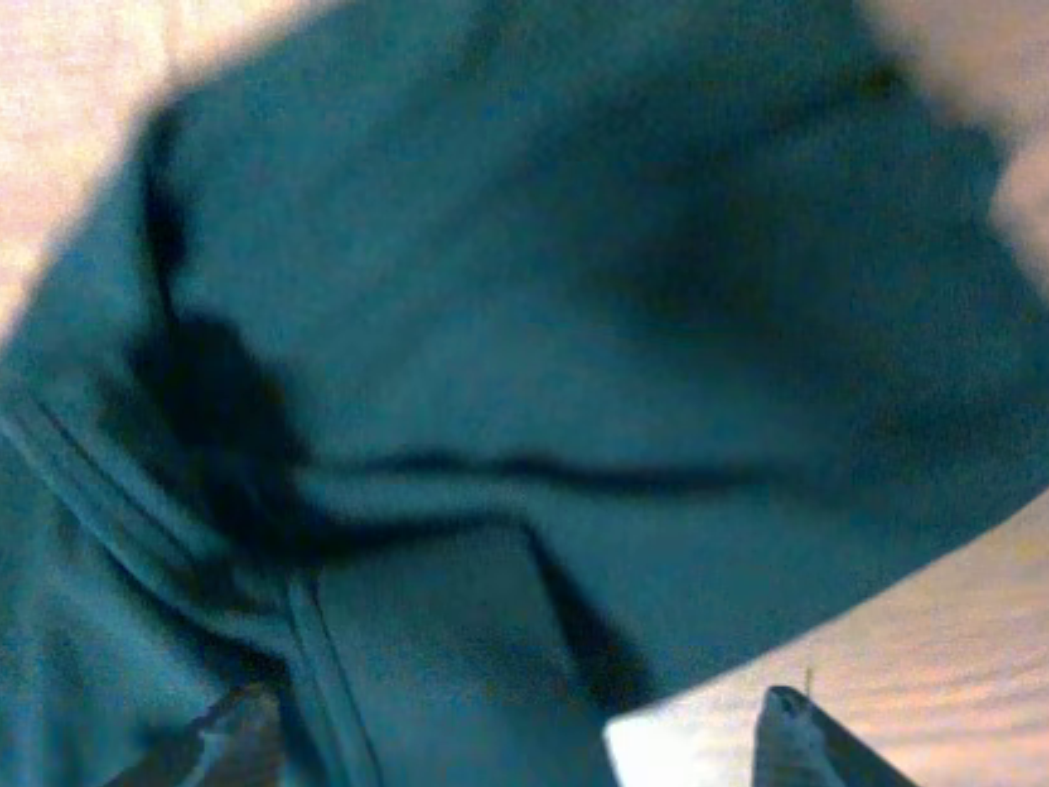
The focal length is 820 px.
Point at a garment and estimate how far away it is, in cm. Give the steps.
Position in the image: (540, 354)
Endpoints: (121, 165), (602, 746)
Size in pixels = √((602 - 121)² + (746 - 165)²) = 754 px
Actual size ≈ 22.8 cm
Distance from the camera = focal length · actual size / size in pixels = 820 · 22.8 / 754 = 24.8 cm
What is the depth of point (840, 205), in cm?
24.8
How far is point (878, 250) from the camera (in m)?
0.247
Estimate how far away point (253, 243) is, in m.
0.260
